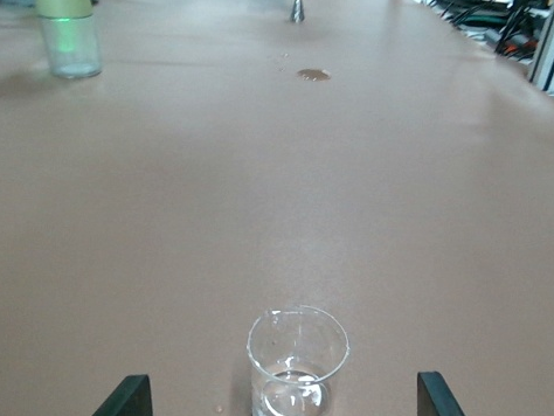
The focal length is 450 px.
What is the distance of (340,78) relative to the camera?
77.1cm

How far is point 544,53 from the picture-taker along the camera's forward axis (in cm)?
72.6

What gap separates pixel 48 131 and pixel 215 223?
27.2cm

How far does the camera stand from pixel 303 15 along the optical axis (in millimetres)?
1150

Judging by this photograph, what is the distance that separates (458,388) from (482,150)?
37.2cm

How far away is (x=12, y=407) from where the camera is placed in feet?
0.834

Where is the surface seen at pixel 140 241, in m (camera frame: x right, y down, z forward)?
(-0.110, 0.027, 0.379)

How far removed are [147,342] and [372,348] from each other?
0.143m

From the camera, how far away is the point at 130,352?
0.935ft

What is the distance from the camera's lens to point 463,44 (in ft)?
3.402

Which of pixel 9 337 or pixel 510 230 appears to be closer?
pixel 9 337

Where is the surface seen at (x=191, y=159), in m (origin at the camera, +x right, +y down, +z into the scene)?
(-0.092, -0.052, 0.500)

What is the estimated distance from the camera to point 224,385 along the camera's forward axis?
26.6 centimetres

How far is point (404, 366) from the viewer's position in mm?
278

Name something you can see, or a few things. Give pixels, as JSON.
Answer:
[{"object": "tiny clear glass cup", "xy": [297, 376]}]

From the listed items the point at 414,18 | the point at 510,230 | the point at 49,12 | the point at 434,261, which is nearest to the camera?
the point at 434,261

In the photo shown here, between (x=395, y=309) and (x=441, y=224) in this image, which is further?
(x=441, y=224)

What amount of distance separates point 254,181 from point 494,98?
485mm
